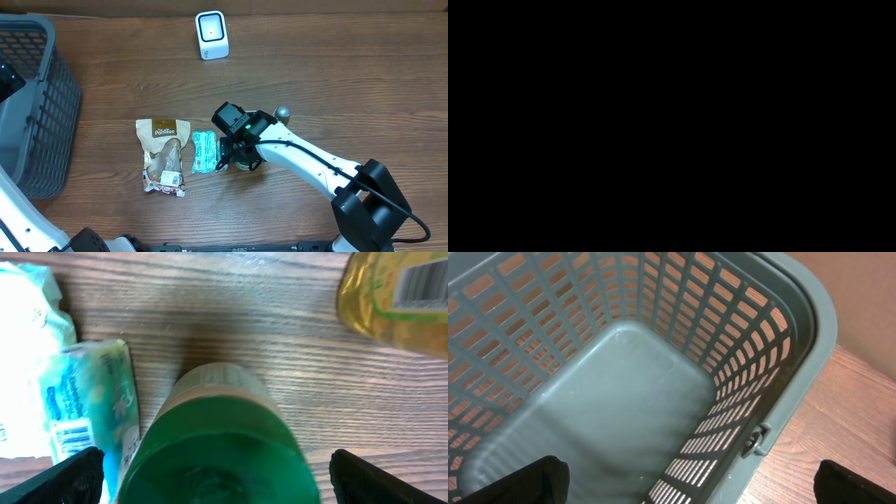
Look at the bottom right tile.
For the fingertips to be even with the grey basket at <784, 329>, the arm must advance 195 mm.
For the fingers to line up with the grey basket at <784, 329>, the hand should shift 99 mm to the right.
